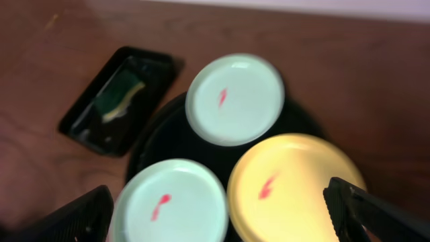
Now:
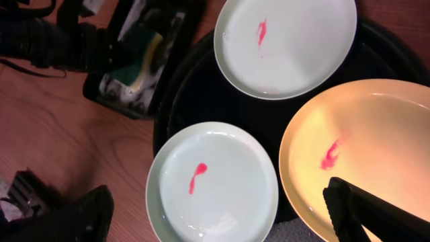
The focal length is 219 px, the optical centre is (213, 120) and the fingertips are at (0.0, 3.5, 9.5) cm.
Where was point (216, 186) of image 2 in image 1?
[177, 214]
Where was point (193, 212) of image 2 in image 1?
[154, 237]
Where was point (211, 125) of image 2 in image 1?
[178, 162]
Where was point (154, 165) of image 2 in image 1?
[124, 194]
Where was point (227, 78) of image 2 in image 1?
[193, 128]
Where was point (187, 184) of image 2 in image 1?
[151, 212]
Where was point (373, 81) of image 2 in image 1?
[296, 134]
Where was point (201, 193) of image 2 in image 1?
[163, 220]
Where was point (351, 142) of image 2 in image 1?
[280, 178]
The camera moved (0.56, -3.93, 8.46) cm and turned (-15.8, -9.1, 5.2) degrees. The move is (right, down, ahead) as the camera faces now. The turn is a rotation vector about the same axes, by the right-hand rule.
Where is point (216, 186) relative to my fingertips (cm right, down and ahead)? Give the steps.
Match in image 1: (177, 214)
Lens distortion: small
Without the rotation = (177, 214) rotated by (15.8, 9.1, -5.2) degrees = (219, 149)
Shift in y = 149 - 186 = -37 px
Pixels from centre = 149 - 120 = 29 px
Depth = (focal length × move down - pixels from centre × move ahead) / shift = (219 × (-3.93) - 29 × 8.46) / (-37) = (-860.67 - 245.34) / (-37) = -1106.01 / (-37) = 29.9 cm
Right of the camera = (x - centre x) × depth / focal length = (216 - 213) × 29.9 / 219 = 0.4 cm
Down from the camera = (y - centre y) × depth / focal length = (186 - 120) × 29.9 / 219 = 9.0 cm
Offset = (right, down, depth) - fingertips = (0.4, 9.0, 29.9) - (0.0, 3.5, 9.5) = (0.4, 5.5, 20.4) cm
Between the fingers? no
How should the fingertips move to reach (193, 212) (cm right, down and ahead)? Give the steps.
Match in image 1: (154, 237)
Lens distortion: small
Without the rotation = (154, 237) rotated by (15.8, 9.1, -5.2) degrees = (201, 169)
Shift in y = 169 - 212 = -43 px
Pixels from centre = 169 - 120 = 49 px
Depth = (focal length × move down - pixels from centre × move ahead) / shift = (219 × (-3.93) - 49 × 8.46) / (-43) = (-860.67 - 414.54) / (-43) = -1275.21 / (-43) = 29.7 cm
Right of the camera ≈ -2.6 cm
Down from the camera ≈ 12.7 cm
Offset = (right, down, depth) - fingertips = (-2.6, 12.7, 29.7) - (0.0, 3.5, 9.5) = (-2.6, 9.2, 20.2) cm
Between the fingers? no
